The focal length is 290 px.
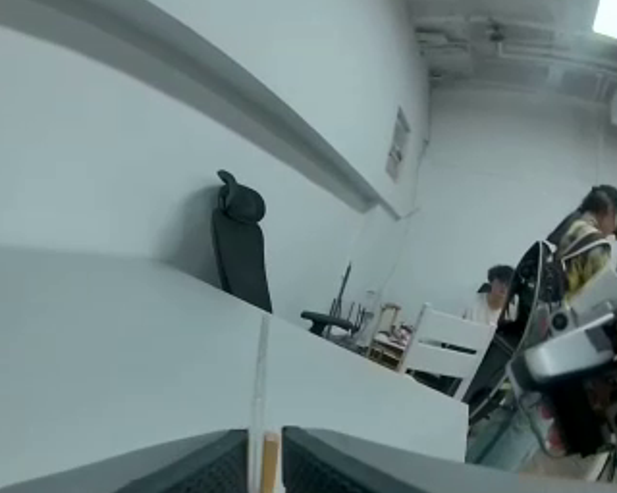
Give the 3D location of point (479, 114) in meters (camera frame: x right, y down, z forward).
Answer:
(1.709, -1.356, 2.713)

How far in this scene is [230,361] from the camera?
0.37 m

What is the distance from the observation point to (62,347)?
0.826ft

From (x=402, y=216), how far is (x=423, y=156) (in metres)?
0.70

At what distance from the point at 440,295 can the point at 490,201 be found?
995mm

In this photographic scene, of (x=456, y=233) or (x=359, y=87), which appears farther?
(x=456, y=233)

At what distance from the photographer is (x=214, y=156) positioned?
1087 mm

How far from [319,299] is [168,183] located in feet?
4.59

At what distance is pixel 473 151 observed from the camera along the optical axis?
8.870 ft

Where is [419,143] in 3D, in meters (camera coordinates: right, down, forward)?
(1.101, -1.037, 2.844)

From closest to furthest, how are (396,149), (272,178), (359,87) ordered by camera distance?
(272,178) < (359,87) < (396,149)

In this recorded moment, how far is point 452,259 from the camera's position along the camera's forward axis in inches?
103.74

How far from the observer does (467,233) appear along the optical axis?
2610mm

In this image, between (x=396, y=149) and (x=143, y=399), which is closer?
(x=143, y=399)

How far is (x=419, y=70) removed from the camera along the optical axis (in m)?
2.52

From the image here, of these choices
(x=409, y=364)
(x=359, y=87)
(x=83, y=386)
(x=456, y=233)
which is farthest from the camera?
(x=456, y=233)

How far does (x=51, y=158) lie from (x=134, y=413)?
0.78m

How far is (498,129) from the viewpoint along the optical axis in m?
2.61

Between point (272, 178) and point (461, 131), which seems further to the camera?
point (461, 131)

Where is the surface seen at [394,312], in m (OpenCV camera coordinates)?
(0.676, 0.503, 2.204)

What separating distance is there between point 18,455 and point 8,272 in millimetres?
476

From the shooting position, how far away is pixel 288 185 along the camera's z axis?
1.51 meters

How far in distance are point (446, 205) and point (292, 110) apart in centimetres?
208.8
